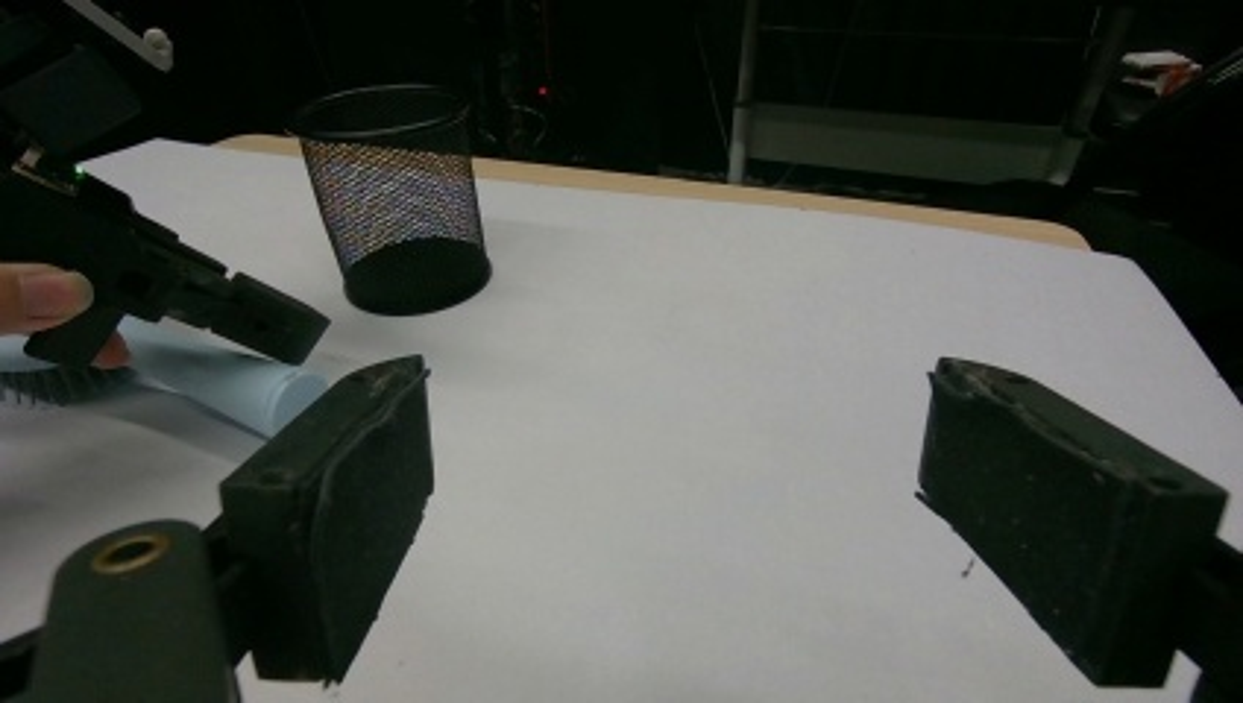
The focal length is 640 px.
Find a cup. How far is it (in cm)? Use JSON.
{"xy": [382, 136], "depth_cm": 28.4}
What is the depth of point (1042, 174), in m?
1.514
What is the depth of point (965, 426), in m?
0.087
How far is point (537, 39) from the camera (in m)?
1.784
